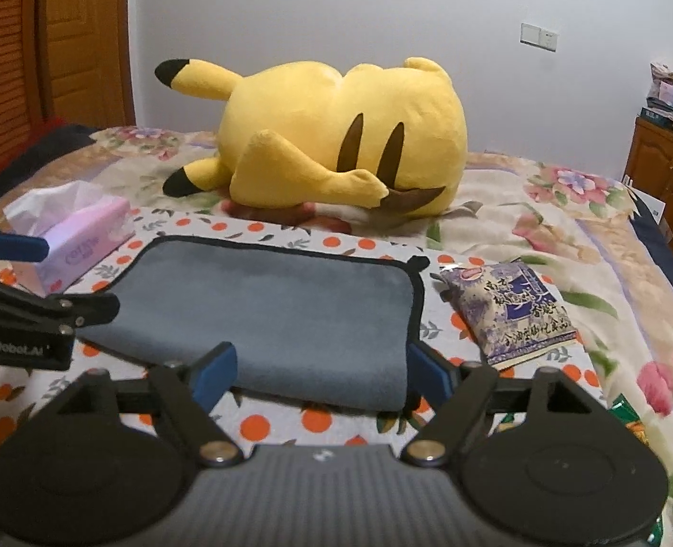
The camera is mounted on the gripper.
<question>what depth is the purple snack bag seen at (508, 310) at</question>
<answer>About 11.6 inches</answer>
<question>Compute the depth of the spot at (290, 106) in camera coordinates.</question>
<answer>About 17.9 inches</answer>
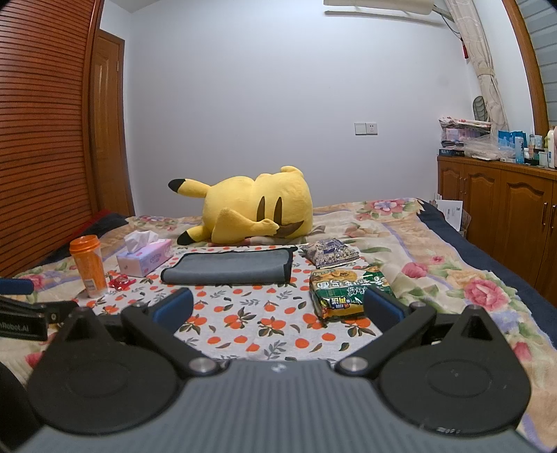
<question>what depth is the green snack pack seen at (344, 291) at</question>
<answer>About 16.5 inches</answer>
<question>Compute the depth of the spot at (238, 259) in camera coordinates.</question>
<answer>About 26.4 inches</answer>
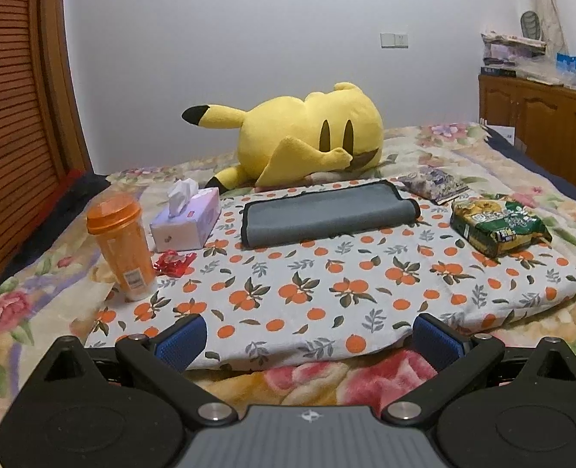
<question>what depth is the green snack bag seen at (499, 226) at</question>
<answer>About 15.9 inches</answer>
<question>Compute the depth of the tissue box seen at (188, 220) in camera coordinates.</question>
<answer>About 20.6 inches</answer>
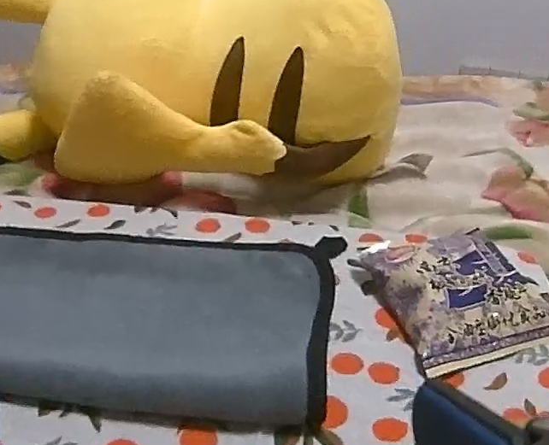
<question>what depth is the yellow plush toy seen at (205, 80) at</question>
<answer>About 23.6 inches</answer>
<question>Compute the depth of the purple snack packet seen at (462, 298) in camera coordinates.</question>
<answer>About 16.3 inches</answer>
